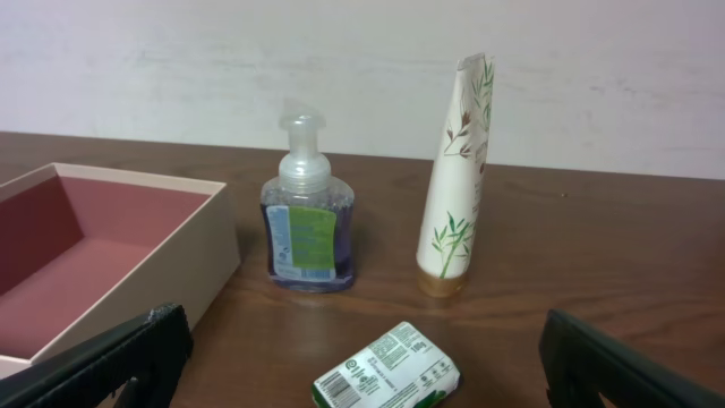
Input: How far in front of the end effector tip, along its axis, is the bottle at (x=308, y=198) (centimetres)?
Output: About 19.5 cm
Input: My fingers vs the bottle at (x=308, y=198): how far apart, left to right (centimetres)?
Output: Left: 4.1 cm
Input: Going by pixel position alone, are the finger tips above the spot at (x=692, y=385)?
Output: Yes
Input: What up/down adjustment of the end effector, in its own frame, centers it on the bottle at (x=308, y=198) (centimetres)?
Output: Down: 4.8 cm
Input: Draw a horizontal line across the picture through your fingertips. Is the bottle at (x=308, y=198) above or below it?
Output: Above
